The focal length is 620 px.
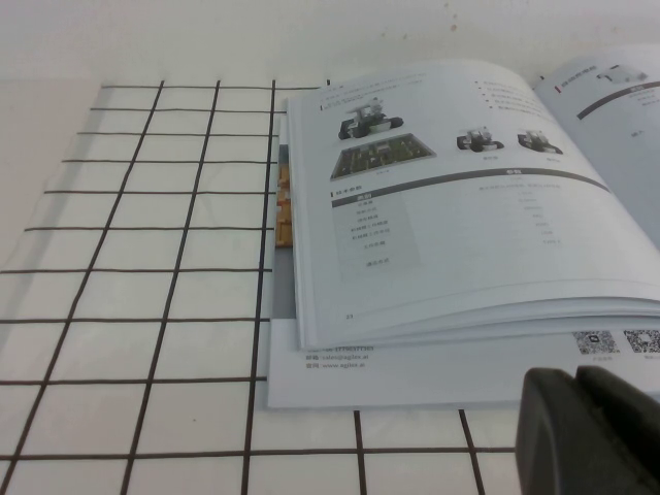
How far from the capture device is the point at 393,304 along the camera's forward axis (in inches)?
13.43

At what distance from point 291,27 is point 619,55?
0.945 ft

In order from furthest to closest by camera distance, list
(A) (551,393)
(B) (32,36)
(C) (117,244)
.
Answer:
1. (B) (32,36)
2. (C) (117,244)
3. (A) (551,393)

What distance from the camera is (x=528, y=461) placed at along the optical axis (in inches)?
4.25

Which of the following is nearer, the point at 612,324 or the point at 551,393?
the point at 551,393

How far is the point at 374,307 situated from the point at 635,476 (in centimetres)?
26.5

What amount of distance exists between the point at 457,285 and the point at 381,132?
17.0 centimetres

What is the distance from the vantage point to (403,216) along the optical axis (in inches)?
15.38

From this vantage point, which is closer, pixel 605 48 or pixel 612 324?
pixel 612 324

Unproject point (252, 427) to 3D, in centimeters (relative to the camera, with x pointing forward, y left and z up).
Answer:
(29.6, 3.5, -8.1)

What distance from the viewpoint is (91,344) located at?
335mm

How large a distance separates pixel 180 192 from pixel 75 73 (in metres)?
0.23

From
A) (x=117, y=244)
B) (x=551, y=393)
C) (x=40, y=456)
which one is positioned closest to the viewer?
(x=551, y=393)

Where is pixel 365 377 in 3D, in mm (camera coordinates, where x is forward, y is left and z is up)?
(318, -20, -62)

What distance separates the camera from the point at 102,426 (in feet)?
0.97

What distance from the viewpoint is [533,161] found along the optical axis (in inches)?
16.36

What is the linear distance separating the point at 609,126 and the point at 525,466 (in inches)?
17.39

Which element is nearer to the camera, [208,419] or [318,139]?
[208,419]

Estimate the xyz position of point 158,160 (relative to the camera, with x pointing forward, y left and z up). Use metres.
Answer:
(0.481, 0.129, 0.074)

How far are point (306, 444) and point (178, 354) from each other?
0.288 feet

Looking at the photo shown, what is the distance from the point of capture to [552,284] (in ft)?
1.10

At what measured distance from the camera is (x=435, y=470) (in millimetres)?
280

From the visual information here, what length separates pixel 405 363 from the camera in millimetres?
326
